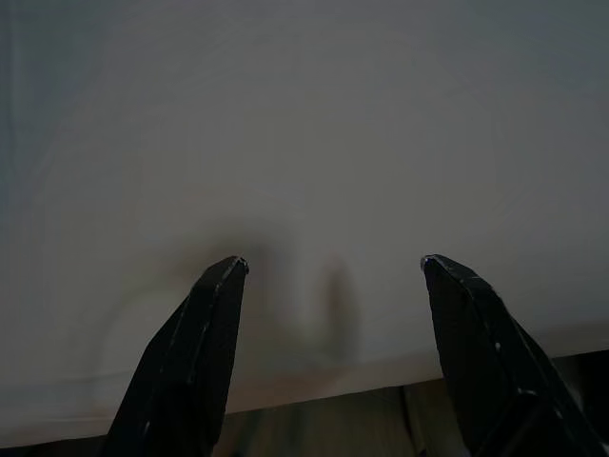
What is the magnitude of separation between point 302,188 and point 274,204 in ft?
0.06

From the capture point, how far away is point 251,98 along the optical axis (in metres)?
0.24

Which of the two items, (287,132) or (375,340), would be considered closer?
(375,340)

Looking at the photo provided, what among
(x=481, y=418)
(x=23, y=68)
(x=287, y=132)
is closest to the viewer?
(x=481, y=418)

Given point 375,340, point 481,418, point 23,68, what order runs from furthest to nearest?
point 23,68 → point 375,340 → point 481,418

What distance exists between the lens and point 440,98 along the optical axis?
21.3 cm

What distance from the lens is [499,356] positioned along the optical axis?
0.07 meters

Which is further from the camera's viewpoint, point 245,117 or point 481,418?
point 245,117

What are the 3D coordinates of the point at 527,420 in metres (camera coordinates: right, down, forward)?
(0.036, 0.032, 0.065)

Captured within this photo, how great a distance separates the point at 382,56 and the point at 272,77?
0.223 feet

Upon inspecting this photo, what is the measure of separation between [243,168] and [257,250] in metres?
0.05

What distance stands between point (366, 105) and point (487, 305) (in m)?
0.17

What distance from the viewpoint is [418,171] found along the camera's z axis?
0.662 feet

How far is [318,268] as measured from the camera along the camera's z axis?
0.20 metres

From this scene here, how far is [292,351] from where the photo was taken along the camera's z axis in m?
0.19

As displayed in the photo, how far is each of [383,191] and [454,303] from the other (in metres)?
0.12

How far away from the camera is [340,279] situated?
0.20 meters

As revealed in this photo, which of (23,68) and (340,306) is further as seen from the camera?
(23,68)

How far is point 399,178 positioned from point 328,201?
3.9 cm

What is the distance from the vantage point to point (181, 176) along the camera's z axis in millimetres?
234

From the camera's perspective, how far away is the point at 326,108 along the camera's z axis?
0.744 ft

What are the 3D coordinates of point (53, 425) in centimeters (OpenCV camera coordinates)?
(-13.9, 10.7, 20.9)

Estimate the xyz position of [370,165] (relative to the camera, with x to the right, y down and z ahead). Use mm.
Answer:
(33, -34, 209)
